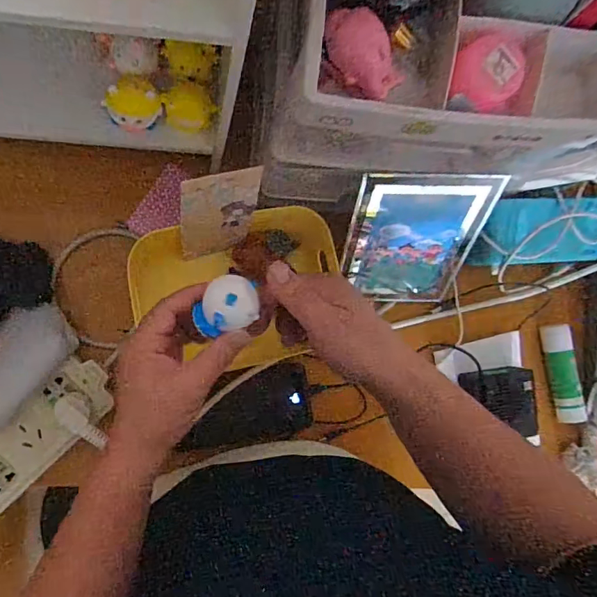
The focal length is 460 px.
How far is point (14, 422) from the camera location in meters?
0.412

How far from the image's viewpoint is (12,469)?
409 millimetres

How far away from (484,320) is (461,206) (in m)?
0.203

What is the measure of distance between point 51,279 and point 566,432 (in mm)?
620

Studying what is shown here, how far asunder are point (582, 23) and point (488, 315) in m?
0.333

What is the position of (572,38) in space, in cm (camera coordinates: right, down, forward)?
(19.4, -18.6, 39.1)

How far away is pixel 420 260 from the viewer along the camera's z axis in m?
0.512

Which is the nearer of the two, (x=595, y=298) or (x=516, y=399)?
(x=516, y=399)

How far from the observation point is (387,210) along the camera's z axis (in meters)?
0.464

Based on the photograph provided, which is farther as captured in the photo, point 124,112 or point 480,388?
point 480,388

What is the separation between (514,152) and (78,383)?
44.3cm

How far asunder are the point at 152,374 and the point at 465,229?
33.1 centimetres

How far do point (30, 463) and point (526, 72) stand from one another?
1.719 feet

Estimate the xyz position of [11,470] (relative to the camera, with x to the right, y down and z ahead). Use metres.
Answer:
(-0.287, 0.173, 0.409)

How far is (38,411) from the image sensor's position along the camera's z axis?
16.54 inches

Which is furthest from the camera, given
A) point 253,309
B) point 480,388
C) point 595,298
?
point 595,298

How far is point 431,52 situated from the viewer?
0.357m

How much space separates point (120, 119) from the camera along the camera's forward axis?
423 millimetres

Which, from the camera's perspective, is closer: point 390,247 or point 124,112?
point 124,112

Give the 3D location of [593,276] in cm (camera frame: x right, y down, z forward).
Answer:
(33.8, -1.9, 60.6)

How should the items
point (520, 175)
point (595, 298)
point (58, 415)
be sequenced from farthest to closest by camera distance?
point (595, 298) > point (520, 175) > point (58, 415)

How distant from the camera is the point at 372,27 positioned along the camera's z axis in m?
0.308

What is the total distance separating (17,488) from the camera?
410mm
